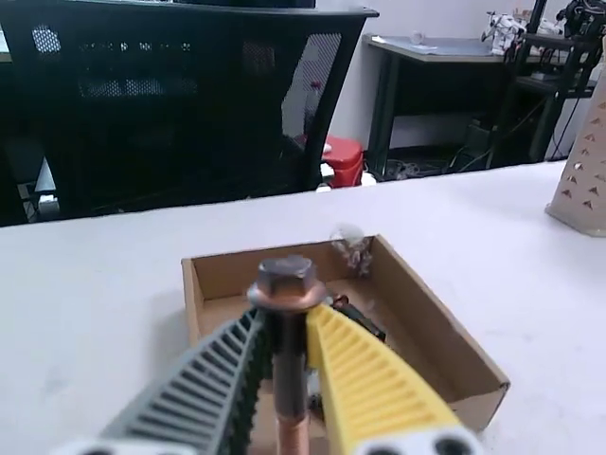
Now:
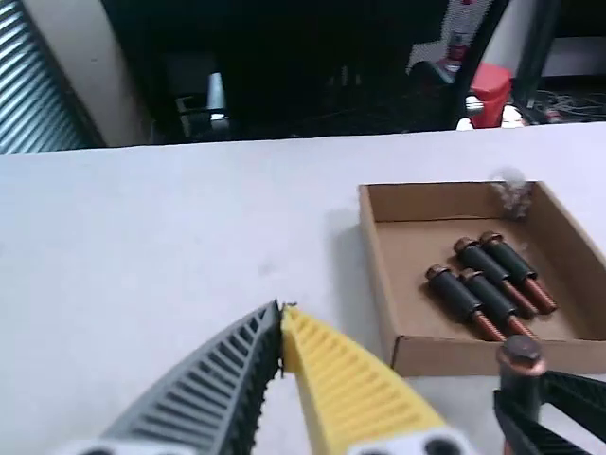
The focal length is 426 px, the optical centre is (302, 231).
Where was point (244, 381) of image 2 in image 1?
on the gripper
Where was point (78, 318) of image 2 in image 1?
out of view
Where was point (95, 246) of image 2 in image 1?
out of view
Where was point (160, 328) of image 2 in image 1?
out of view
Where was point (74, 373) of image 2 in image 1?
out of view
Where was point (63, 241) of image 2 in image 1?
out of view
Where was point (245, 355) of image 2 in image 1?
on the gripper
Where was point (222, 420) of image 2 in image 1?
on the gripper
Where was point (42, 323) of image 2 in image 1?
out of view
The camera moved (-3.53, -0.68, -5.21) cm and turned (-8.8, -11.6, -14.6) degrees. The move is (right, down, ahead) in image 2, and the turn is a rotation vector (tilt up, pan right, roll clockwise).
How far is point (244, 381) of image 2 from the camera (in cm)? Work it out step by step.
Match in image 1: it moves with the camera, so can't triangulate
Depth ≈ 9.6 cm
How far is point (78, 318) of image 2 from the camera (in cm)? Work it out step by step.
Match in image 1: out of view, so can't triangulate
Depth ≈ 32.9 cm
